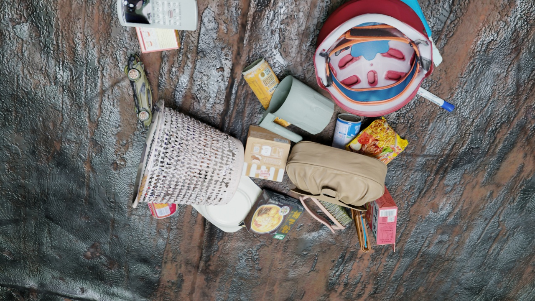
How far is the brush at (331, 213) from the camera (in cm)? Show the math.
Edge pixels: (301, 195), (344, 229)
Physical size across the view ≈ 13.1 cm
Apparent size = √((344 − 301)² + (229 − 195)²) = 55 px
Focal length ≈ 380 px
Distance from the camera = focal length × physical size ÷ apparent size = 380 × 13.1 ÷ 55 = 90.5 cm
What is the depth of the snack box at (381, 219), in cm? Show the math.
Edge pixels: (385, 186), (381, 244)
Physical size across the view ≈ 13.9 cm
Apparent size = √((385 − 381)² + (244 − 186)²) = 58 px
Distance from the camera = focal length × physical size ÷ apparent size = 380 × 13.9 ÷ 58 = 91.1 cm
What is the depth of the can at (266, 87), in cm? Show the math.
Edge pixels: (250, 64), (290, 124)
Physical size across the view ≈ 15.3 cm
Apparent size = √((290 − 250)² + (124 − 64)²) = 72 px
Distance from the camera = focal length × physical size ÷ apparent size = 380 × 15.3 ÷ 72 = 80.8 cm
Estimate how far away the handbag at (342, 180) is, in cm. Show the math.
Edge pixels: (286, 163), (384, 188)
Physical size across the view ≈ 21.4 cm
Apparent size = √((384 − 286)² + (188 − 163)²) = 101 px
Distance from the camera = focal length × physical size ÷ apparent size = 380 × 21.4 ÷ 101 = 80.5 cm
